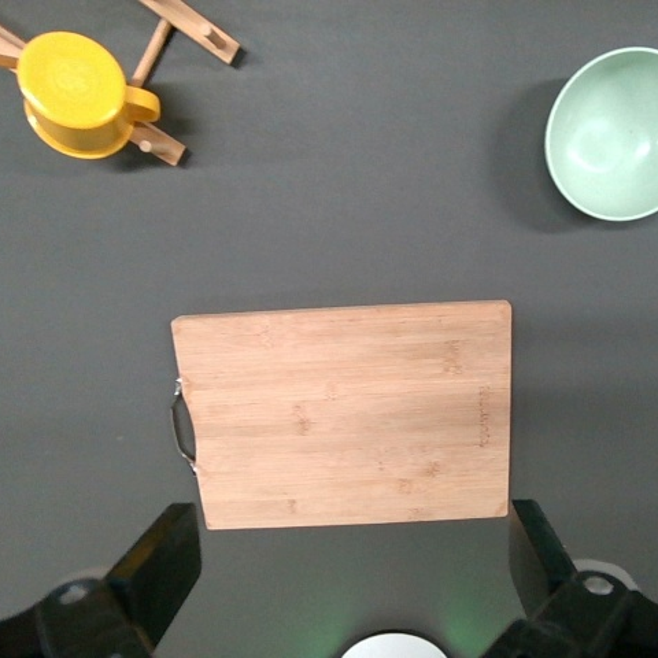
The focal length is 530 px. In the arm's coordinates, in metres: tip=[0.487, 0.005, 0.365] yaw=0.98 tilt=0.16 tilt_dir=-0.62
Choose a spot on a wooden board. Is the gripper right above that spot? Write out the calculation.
Wooden board: pixel (365, 414)
Spot straight below the gripper: (379, 307)
Error right in the picture ≈ -0.017 m
Error up in the picture ≈ -0.110 m
Picture right, in the arm's axes = (cos(yaw), sin(yaw)) = (cos(0.98), sin(0.98)) = (0.557, 0.830)
Picture up, in the arm's axes = (-sin(yaw), cos(yaw)) = (-0.830, 0.557)
Move = error right × picture right + error up × picture up = -0.017 × (0.557, 0.830) + (-0.110) × (-0.830, 0.557) = (0.082, -0.075) m
Goal = tip + move = (0.487, 0.005) + (0.082, -0.075) = (0.569, -0.070) m
Distance to move = √(0.082² + (-0.075)²) = 0.111 m
Lined up (within 0.02 m)? 0.111 ≥ 0.02, so no
